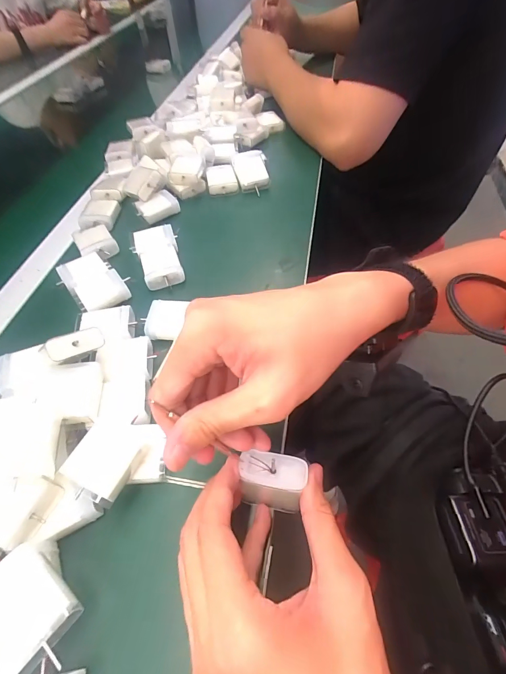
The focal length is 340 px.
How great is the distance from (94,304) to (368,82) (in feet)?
1.510

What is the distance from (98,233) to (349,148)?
0.371 metres

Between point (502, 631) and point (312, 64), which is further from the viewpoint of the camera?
point (312, 64)

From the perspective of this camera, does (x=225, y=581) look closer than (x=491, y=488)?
Yes

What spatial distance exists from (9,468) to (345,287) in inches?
9.88

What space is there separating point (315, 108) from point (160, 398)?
0.495 m

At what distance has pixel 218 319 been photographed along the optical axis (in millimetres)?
177

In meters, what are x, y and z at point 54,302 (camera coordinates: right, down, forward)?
(-0.205, -0.036, 0.356)

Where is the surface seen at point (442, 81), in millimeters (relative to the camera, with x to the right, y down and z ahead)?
(273, -367, 495)

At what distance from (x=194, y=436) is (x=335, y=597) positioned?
0.338 feet

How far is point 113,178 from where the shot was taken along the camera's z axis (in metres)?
0.509

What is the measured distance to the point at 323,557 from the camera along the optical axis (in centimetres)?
18.2

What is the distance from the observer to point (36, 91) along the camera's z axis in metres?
1.219

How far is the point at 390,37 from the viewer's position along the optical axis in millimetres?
430

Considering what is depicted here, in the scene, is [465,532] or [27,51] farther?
[27,51]

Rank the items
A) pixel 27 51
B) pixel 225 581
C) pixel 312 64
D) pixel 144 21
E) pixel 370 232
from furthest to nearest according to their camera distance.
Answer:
pixel 144 21 > pixel 27 51 > pixel 312 64 > pixel 370 232 > pixel 225 581

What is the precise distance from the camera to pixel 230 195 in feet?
1.582

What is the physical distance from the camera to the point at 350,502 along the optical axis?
19.51 inches

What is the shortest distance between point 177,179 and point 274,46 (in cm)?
39.8

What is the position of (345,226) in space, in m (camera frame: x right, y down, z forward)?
(0.207, -0.247, 0.768)

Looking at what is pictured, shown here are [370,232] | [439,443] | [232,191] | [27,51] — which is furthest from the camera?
[27,51]

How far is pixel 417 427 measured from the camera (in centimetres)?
42.2

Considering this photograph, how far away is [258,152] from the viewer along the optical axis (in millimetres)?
517
